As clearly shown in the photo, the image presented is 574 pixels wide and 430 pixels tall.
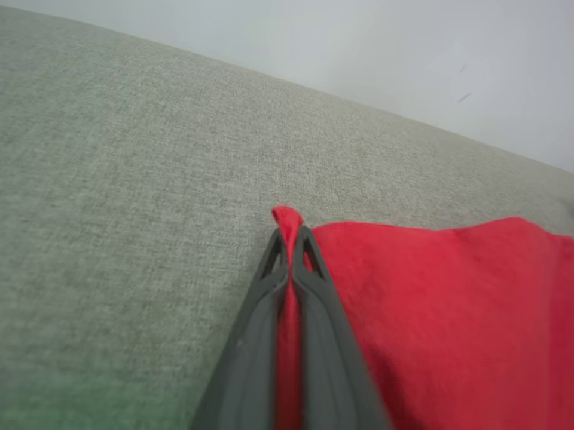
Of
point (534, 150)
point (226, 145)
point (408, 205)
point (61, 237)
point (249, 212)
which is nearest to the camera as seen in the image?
point (61, 237)

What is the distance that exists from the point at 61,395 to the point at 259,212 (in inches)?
3.08

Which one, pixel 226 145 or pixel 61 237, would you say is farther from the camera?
pixel 226 145

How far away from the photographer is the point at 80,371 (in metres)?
0.06

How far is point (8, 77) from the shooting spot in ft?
0.39

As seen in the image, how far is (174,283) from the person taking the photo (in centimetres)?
8.5

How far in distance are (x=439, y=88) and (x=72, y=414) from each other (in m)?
0.49

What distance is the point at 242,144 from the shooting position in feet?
0.46

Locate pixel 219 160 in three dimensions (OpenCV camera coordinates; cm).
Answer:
(-2.9, -2.3, 12.6)

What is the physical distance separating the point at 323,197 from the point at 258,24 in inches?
11.77

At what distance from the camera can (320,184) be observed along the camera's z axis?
140 mm

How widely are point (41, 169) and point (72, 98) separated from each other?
0.152ft

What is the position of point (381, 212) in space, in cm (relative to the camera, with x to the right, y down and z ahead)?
(4.6, -0.1, 14.2)

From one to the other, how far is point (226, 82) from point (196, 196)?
0.351 ft

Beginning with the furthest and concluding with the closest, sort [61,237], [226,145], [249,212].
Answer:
[226,145] > [249,212] > [61,237]

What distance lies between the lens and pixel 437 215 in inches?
6.24

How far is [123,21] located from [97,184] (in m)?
0.32

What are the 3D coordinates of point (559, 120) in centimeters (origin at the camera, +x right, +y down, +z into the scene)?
(44.3, -15.4, 45.8)

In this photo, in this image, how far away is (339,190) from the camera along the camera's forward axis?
0.468 feet

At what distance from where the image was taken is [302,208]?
0.12 m

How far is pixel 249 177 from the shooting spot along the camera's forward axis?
12.6 cm

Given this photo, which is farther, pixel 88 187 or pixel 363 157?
pixel 363 157

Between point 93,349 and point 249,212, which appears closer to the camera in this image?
point 93,349
